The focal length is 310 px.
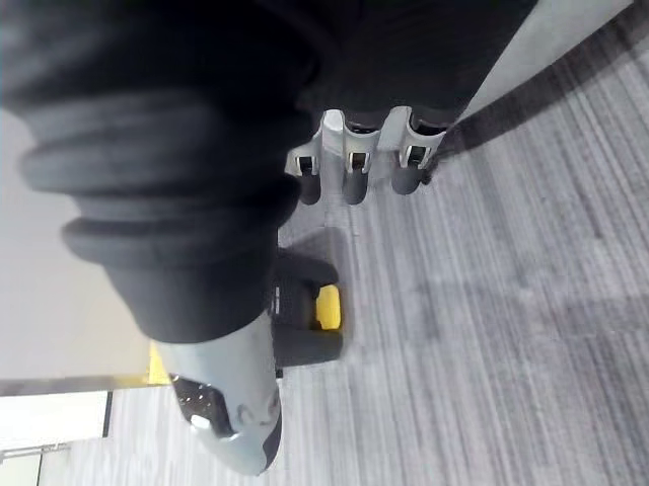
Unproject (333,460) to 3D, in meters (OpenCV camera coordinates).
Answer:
(0.043, 0.568, 0.839)

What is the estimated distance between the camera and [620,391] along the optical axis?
17.98 inches

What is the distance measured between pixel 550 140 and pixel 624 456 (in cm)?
54.7

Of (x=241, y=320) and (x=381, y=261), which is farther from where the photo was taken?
(x=381, y=261)

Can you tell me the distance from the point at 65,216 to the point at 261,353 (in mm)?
992

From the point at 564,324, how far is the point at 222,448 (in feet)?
2.107

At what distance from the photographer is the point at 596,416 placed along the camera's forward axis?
47.0 centimetres

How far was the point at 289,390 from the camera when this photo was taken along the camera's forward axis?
103.4cm

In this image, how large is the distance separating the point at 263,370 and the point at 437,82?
0.078 m

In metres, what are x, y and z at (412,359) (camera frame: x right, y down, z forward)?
(0.225, 0.252, 0.726)

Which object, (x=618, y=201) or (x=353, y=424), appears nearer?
(x=618, y=201)

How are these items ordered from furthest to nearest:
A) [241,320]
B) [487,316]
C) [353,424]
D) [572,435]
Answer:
[353,424] → [487,316] → [572,435] → [241,320]

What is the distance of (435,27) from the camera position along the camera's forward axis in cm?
5.6

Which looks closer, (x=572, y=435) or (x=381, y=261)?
(x=572, y=435)

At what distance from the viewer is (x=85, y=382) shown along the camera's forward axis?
0.713 metres

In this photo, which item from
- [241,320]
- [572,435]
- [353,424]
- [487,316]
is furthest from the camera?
[353,424]

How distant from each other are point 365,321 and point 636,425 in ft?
1.767

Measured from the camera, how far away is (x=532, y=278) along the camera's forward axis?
576mm

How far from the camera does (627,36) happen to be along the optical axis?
0.528m

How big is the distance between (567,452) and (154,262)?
0.691m

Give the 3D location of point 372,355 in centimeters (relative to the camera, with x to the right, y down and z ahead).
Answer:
(14.7, 27.2, 81.3)

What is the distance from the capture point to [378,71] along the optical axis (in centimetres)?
6.5

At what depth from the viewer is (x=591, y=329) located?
499 mm
